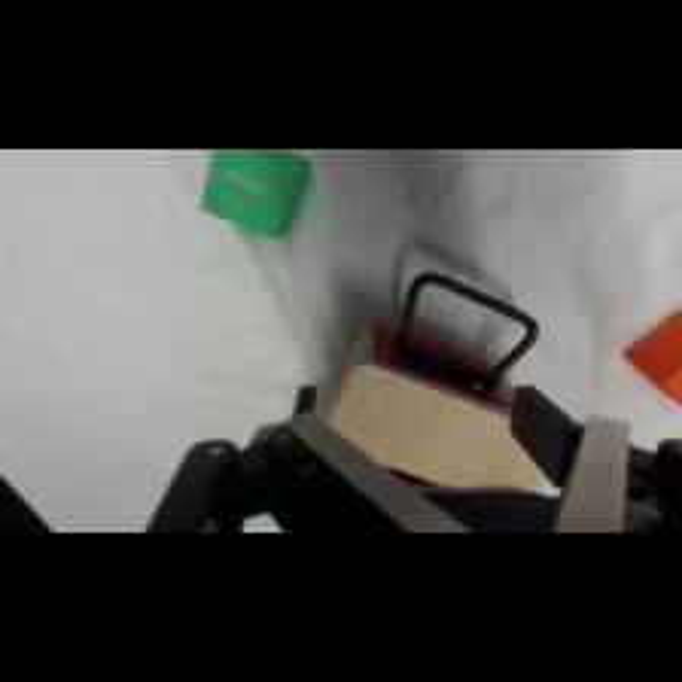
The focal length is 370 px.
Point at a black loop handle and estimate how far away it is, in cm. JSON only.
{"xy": [476, 379], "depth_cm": 27.0}
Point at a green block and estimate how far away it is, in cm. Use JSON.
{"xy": [257, 190], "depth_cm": 24.7}
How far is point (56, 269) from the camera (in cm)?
32.9
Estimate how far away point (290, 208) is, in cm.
27.2
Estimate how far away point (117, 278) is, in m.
0.33
